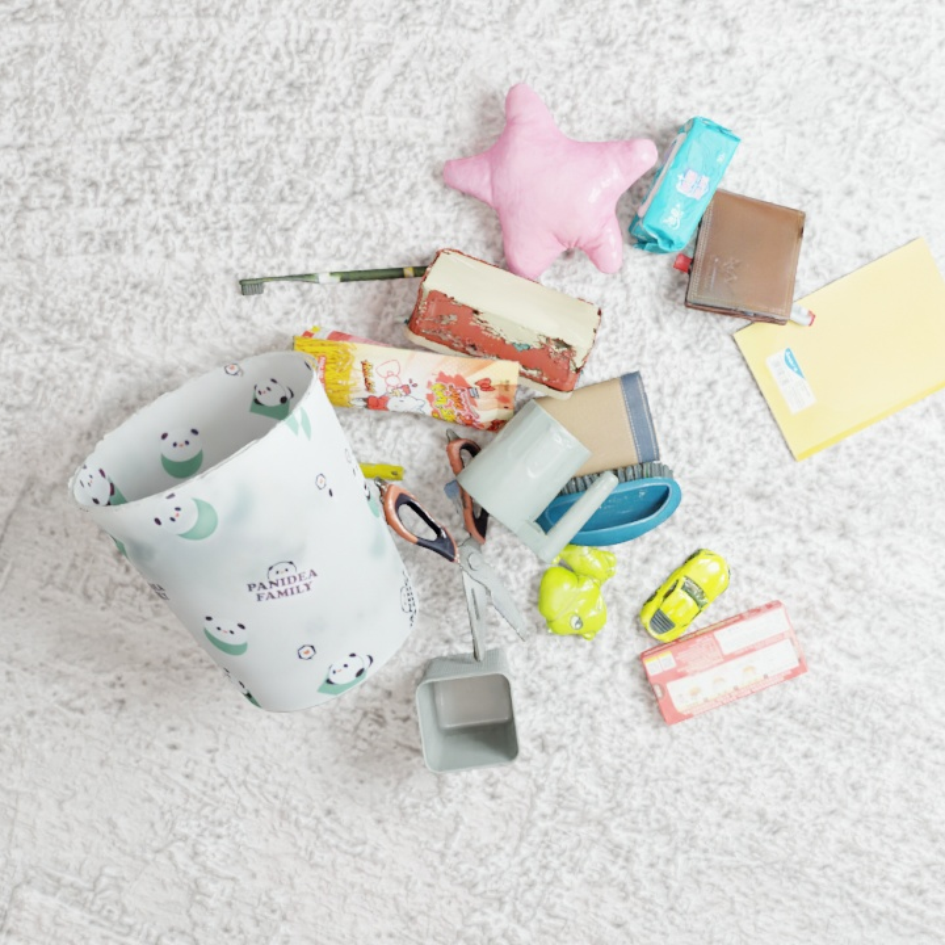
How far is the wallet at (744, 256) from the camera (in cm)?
114.0
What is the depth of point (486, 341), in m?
1.16
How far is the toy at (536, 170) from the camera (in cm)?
112.5
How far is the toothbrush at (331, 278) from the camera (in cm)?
115.9
